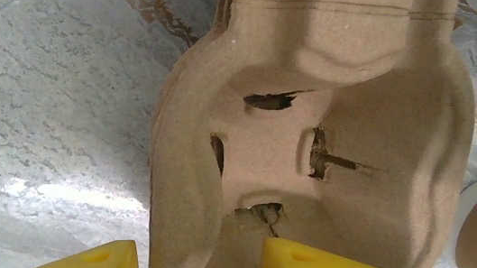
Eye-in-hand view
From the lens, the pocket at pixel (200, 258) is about 9 centimetres away.
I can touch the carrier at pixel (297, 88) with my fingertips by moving 3 centimetres right, 4 centimetres up and 3 centimetres forward.
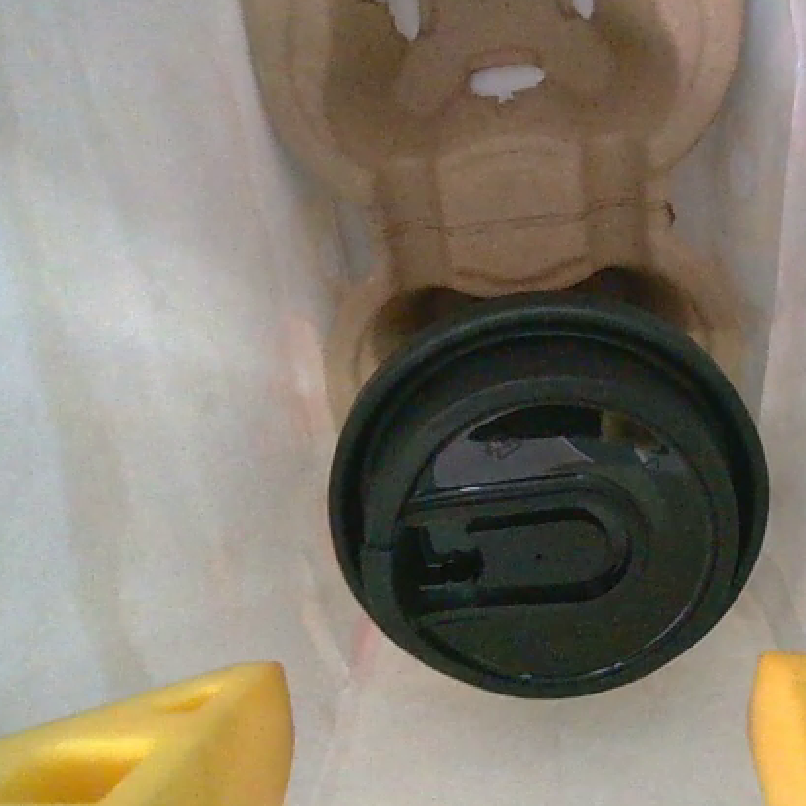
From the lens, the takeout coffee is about 15 centimetres away.
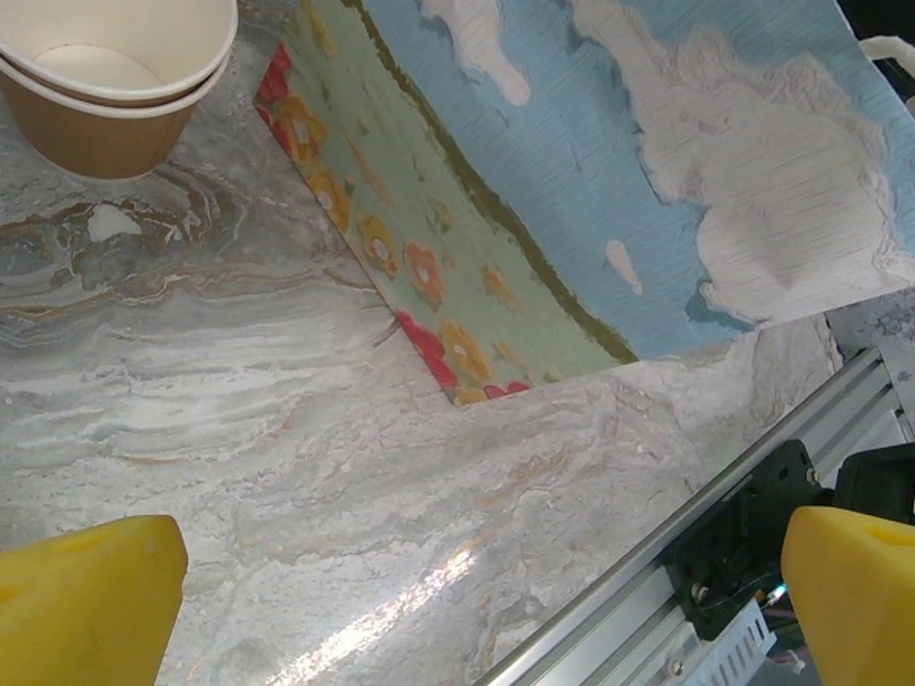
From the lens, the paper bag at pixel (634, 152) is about 19 centimetres away.
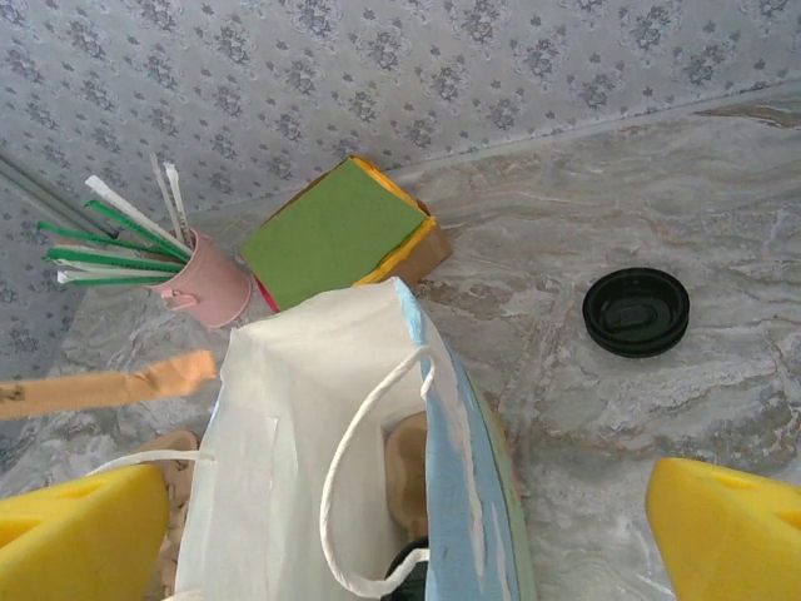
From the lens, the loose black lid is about 46 centimetres away.
